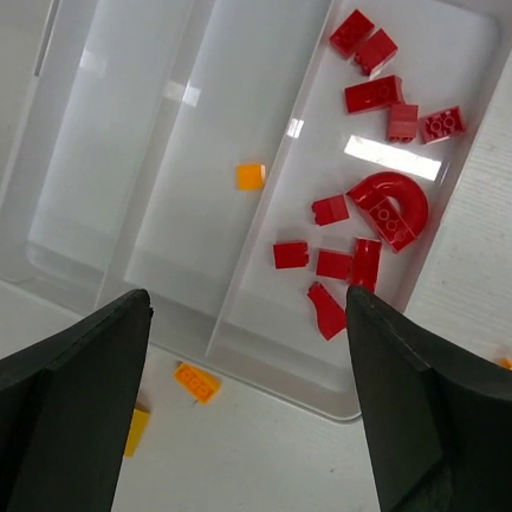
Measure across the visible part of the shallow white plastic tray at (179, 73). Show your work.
True size ≈ 26.5 cm
Edge pixels: (42, 52), (442, 212)
Apparent size = √((442 - 42)² + (212 - 52)²) = 431 px
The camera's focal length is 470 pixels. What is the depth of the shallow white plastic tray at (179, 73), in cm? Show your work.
Depth = focal length · true size / apparent size = 470 · 26.5 / 431 = 28.9 cm
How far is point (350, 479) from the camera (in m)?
0.33
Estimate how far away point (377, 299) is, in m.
0.13
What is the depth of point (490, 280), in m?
0.30
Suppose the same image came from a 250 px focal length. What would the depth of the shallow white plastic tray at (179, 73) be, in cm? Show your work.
Depth = focal length · true size / apparent size = 250 · 26.5 / 431 = 15.4 cm
